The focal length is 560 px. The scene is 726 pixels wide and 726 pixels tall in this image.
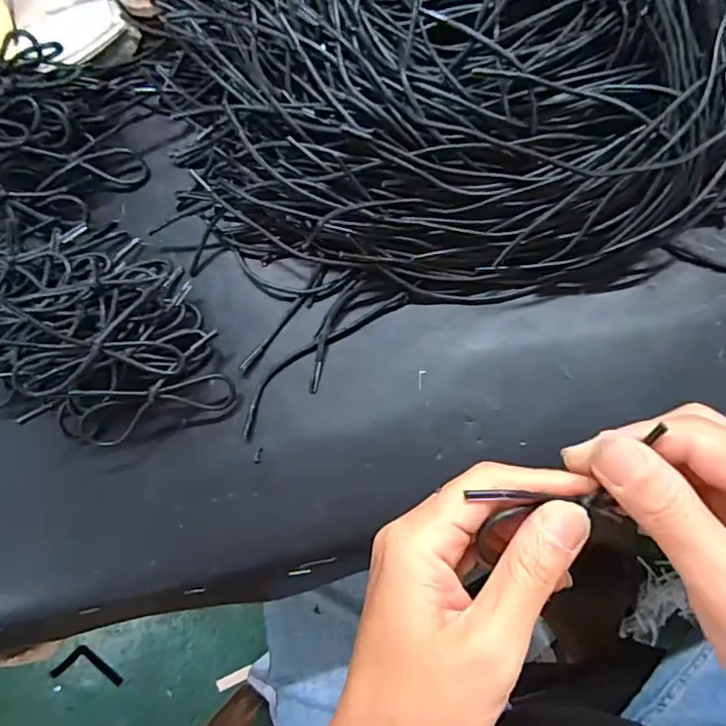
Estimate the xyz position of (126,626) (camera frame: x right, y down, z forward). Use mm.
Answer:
(-402, 449, 968)

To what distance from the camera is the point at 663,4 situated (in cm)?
24.1

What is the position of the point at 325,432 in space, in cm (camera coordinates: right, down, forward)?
(-1.8, 3.5, 28.1)

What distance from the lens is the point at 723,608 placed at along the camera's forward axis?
0.533 feet

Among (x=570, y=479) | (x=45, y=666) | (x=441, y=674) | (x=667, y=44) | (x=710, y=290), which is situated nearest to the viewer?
(x=441, y=674)

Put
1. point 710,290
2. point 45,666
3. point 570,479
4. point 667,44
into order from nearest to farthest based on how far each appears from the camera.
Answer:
point 570,479 < point 667,44 < point 710,290 < point 45,666

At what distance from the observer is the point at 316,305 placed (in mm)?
298

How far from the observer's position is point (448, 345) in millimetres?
284

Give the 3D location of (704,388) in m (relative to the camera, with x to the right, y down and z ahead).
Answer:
(0.163, 0.012, 0.263)

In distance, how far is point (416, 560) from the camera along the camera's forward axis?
0.606 feet

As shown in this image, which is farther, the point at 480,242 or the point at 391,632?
the point at 480,242

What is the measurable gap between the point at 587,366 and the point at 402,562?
0.475 feet

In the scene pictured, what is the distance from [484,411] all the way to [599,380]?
0.191 feet

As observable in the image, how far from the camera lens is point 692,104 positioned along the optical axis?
24.3 cm

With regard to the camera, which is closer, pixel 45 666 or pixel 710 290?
pixel 710 290

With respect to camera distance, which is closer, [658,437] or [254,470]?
[658,437]

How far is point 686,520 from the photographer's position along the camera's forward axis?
0.172 m

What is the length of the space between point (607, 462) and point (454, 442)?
0.093 meters

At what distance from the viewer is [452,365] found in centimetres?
28.1

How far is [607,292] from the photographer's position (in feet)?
0.917

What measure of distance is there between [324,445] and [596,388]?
0.446ft

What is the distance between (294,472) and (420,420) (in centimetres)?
6.7

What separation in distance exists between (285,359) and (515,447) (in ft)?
0.404
